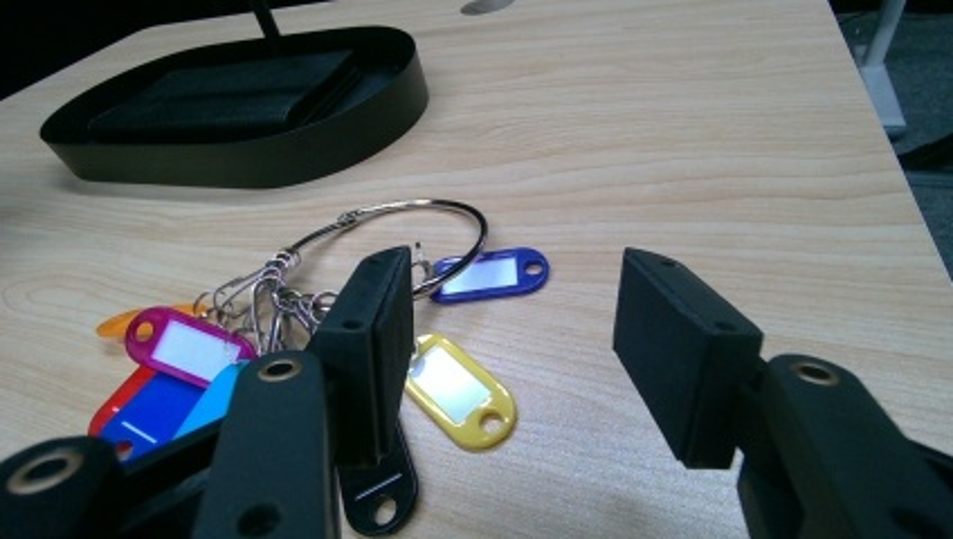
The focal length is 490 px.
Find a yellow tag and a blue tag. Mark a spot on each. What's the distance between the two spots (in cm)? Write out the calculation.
Yellow tag: pixel (455, 389), depth ≈ 15.0 cm
Blue tag: pixel (506, 272), depth ≈ 18.0 cm
Difference in the image plane ≈ 4.0 cm
Depth difference = 18.0 - 15.0 = 3.0 cm
Total distance = √(difference in the image plane² + depth difference²) = √(4.0² + 3.0²) = 5.0 cm
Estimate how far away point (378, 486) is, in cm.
13.1
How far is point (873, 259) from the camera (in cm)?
15.7
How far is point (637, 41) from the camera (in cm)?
31.5
